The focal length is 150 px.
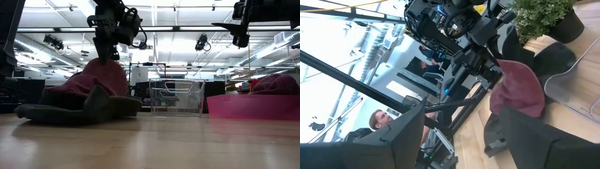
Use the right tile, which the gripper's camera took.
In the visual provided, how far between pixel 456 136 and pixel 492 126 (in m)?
0.294

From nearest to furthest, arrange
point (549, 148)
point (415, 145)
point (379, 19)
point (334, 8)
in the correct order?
1. point (549, 148)
2. point (415, 145)
3. point (334, 8)
4. point (379, 19)

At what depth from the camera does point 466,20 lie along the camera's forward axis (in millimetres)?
353

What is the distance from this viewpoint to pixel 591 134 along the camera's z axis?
273mm

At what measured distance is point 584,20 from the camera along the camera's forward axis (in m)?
0.423

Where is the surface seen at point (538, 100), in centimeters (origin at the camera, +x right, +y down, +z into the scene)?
(22.1, 3.6, 37.2)

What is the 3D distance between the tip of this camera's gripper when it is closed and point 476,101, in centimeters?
63.5

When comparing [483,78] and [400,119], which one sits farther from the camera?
[483,78]

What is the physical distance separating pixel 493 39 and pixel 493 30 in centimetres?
2.5

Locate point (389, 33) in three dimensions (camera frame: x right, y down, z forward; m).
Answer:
(-1.691, -1.493, 4.341)

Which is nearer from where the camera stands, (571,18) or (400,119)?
(400,119)

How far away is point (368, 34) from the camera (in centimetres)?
420.8

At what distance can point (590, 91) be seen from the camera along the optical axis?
0.312m

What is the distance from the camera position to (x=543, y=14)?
355 millimetres

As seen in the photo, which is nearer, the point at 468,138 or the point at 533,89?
the point at 533,89

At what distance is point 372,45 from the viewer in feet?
14.015

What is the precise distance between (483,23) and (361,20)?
2.891 metres

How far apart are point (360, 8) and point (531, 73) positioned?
2.846 m

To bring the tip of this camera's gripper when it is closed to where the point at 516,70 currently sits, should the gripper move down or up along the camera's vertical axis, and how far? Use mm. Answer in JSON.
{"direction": "up", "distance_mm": 56}

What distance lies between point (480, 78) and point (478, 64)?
0.448 ft

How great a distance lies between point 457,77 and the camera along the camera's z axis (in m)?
1.076

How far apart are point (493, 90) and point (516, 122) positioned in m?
0.356

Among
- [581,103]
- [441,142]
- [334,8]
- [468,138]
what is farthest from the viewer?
[334,8]

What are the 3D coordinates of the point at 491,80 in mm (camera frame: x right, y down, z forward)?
(193, -23, 684)

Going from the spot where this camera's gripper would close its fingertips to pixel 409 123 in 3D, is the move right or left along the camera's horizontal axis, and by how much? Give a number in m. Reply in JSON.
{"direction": "left", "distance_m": 0.030}

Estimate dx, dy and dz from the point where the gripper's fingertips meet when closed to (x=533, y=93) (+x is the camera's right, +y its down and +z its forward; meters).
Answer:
(0.199, 0.001, 0.260)

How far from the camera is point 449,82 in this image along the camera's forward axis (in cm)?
113.1
